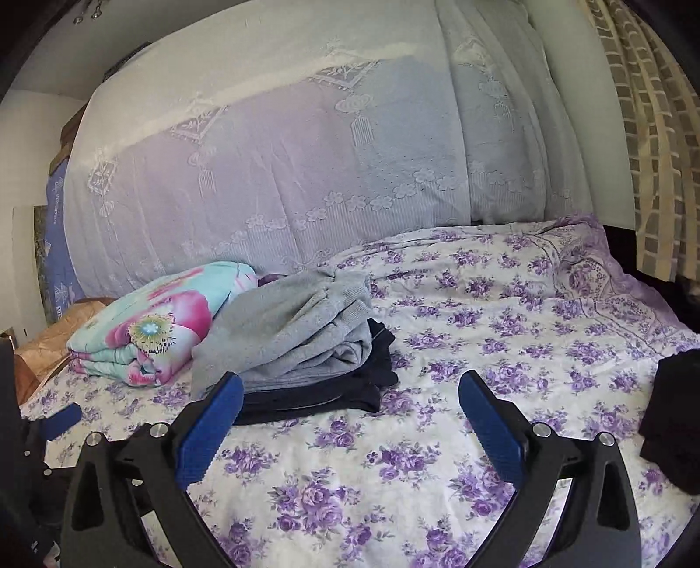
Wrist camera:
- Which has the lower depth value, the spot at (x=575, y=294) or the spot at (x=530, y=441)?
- the spot at (x=530, y=441)
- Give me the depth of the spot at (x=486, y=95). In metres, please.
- 0.504m
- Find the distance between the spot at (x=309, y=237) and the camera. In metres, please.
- 0.686m
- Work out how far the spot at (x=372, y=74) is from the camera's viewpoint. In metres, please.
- 0.533m
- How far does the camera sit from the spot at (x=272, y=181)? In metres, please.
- 0.645m
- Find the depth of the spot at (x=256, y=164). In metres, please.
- 0.630m
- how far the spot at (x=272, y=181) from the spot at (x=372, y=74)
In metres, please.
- 0.407m
